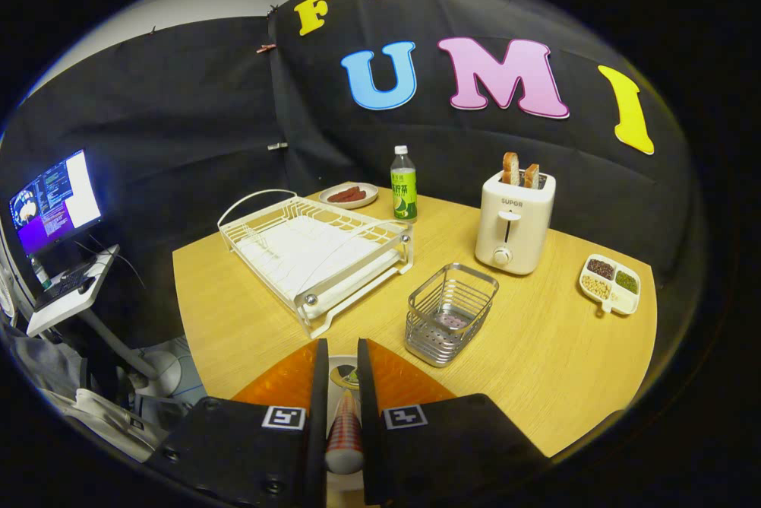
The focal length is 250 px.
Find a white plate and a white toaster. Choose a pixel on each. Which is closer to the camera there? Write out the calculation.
White plate: at (367, 187), depth ≈ 84.0 cm
White toaster: at (516, 206), depth ≈ 30.6 cm
Compare the depths: 30.6 < 84.0
Closer to the camera: white toaster
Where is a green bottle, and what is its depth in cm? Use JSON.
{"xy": [401, 170], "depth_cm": 52.7}
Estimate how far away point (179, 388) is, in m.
0.875
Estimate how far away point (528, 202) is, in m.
0.289
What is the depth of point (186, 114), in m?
0.766
